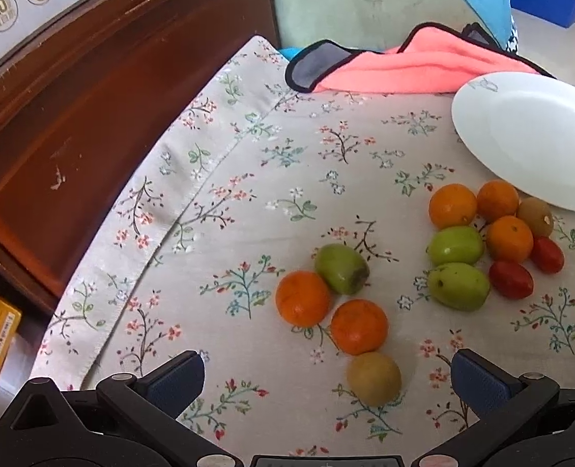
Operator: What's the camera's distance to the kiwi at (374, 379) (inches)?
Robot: 6.9 in.
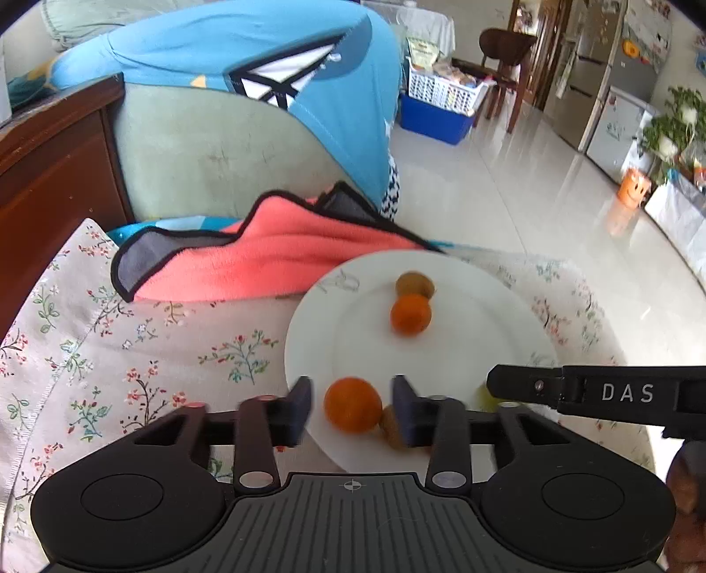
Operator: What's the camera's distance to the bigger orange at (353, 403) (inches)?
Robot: 5.7 in.
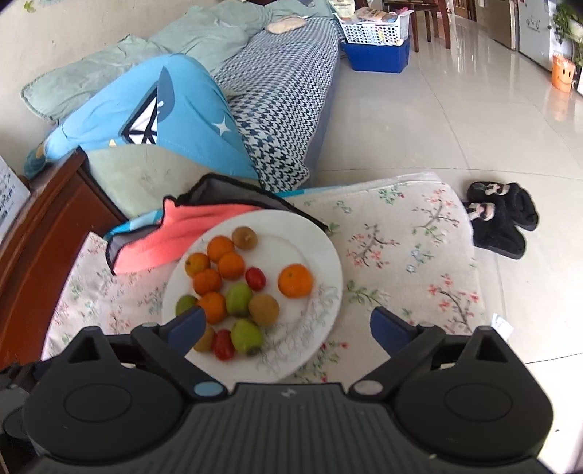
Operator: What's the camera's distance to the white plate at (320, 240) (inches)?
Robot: 10.8 in.
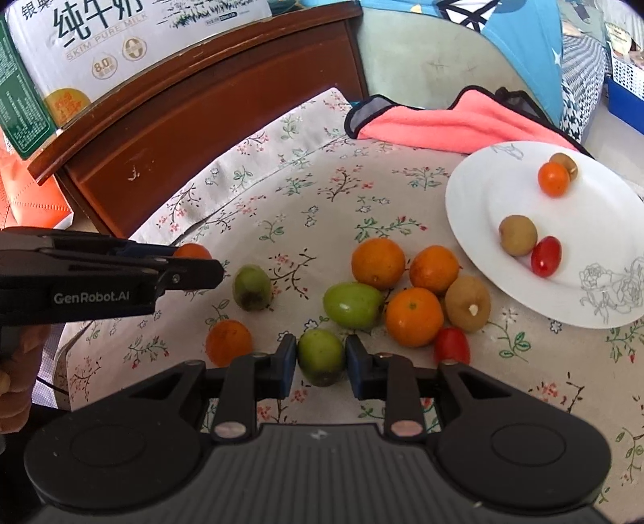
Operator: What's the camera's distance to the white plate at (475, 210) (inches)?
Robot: 7.9 in.
